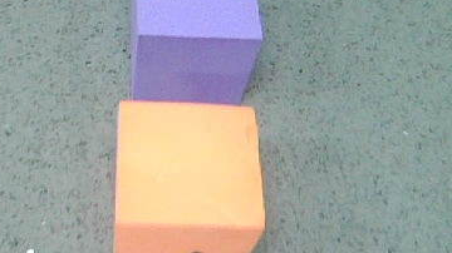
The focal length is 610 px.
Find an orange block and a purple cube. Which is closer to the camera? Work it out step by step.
Orange block: at (190, 198), depth ≈ 25.5 cm
Purple cube: at (196, 26), depth ≈ 29.9 cm
Compare the depths: 25.5 < 29.9
Closer: orange block
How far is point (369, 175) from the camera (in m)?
0.341
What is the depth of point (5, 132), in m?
0.328
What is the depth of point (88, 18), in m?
0.372
